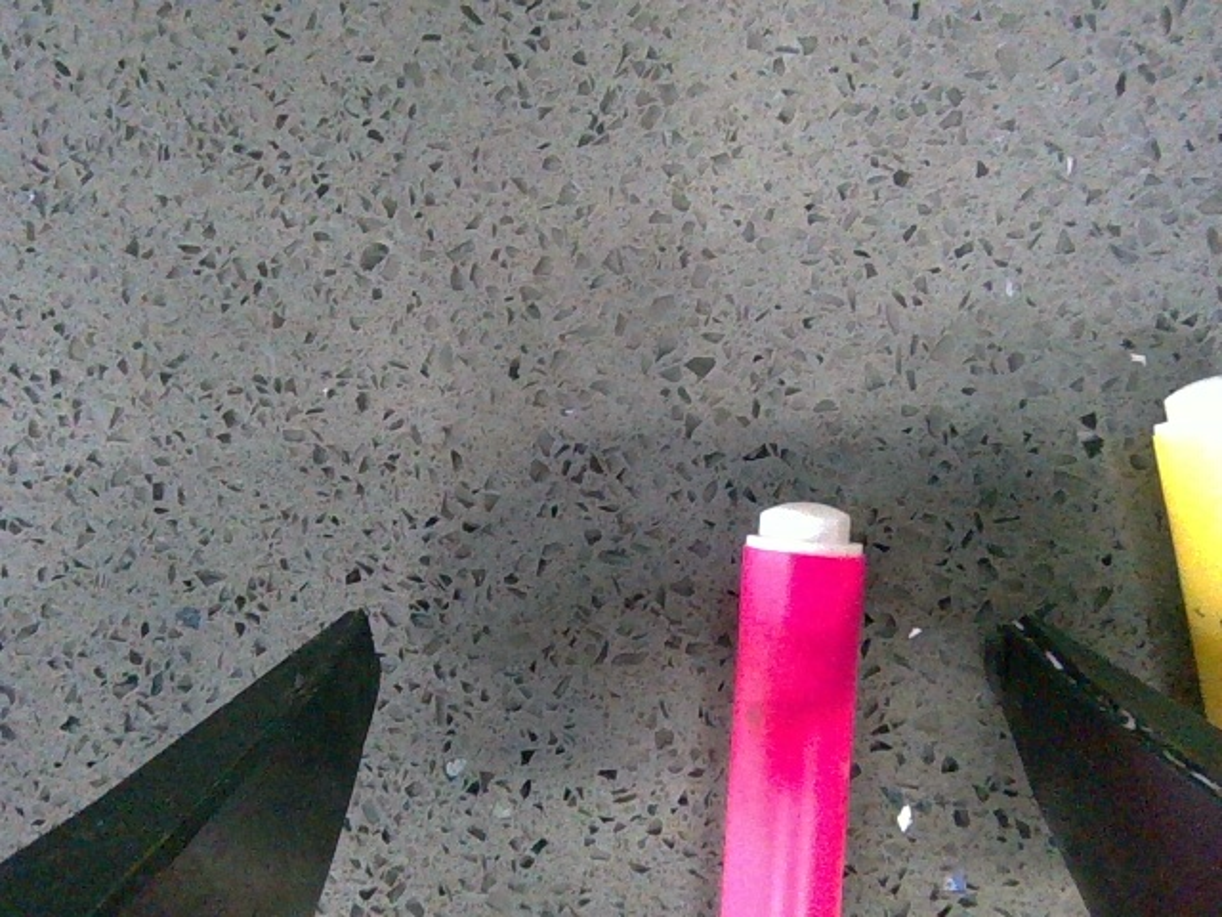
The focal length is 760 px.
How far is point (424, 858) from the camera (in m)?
0.112
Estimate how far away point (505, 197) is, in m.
0.113
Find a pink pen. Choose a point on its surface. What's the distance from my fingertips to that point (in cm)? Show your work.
Where the fingertips would meet: at (671, 638), depth ≈ 10.0 cm
Pink pen: at (804, 572), depth ≈ 9.3 cm
Forward = object depth − fingertip depth = 9.3 − 10.0 = -0.7 cm
Right of the fingertips ≈ 1.6 cm
Down from the fingertips ≈ -1.0 cm
Total distance = √(forward² + right² + down²) = √((-0.7)² + 1.6² + (-1.0)²) = 2.0 cm
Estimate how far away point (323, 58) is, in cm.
11.8
